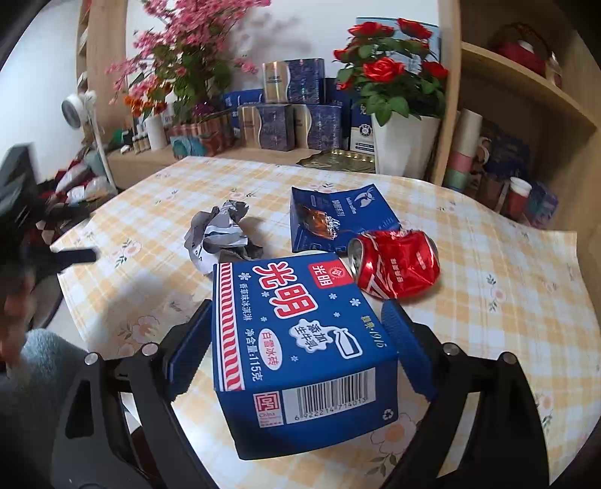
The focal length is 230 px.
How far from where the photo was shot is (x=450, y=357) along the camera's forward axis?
64mm

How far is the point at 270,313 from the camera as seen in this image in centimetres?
10.0

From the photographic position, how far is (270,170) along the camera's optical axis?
0.530 m

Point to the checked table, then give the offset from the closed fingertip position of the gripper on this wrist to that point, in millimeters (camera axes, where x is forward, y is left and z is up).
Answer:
(488,263), offset (142, -291, 2)

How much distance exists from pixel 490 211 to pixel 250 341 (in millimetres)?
552

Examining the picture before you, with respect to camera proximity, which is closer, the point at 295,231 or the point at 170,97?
the point at 295,231

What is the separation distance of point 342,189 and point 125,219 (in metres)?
0.461

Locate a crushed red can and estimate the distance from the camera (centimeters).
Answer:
[397, 269], 24.0 centimeters

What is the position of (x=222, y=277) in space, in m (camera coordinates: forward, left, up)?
(0.121, 0.043, -0.019)

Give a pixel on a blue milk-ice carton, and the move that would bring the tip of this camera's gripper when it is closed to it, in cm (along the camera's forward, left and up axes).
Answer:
(300,338), offset (-4.1, 0.1, -0.3)

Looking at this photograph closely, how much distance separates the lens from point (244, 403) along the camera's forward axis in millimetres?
64

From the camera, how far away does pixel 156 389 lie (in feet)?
0.165

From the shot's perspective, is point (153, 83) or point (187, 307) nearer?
point (187, 307)

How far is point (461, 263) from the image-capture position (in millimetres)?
277

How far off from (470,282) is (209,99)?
1162 millimetres

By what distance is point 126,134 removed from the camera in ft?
3.853

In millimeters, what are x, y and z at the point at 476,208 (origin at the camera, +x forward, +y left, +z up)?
(392, -382, 71)

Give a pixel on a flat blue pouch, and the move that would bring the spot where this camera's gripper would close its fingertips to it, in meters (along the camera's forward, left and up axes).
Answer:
(338, 216), offset (0.215, -0.055, 0.074)

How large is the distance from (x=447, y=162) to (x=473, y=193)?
131 millimetres

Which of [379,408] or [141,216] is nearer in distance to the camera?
[379,408]

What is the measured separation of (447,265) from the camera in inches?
10.90

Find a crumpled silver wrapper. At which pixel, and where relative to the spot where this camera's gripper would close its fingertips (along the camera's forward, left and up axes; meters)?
[222,234], offset (0.106, 0.084, 0.043)
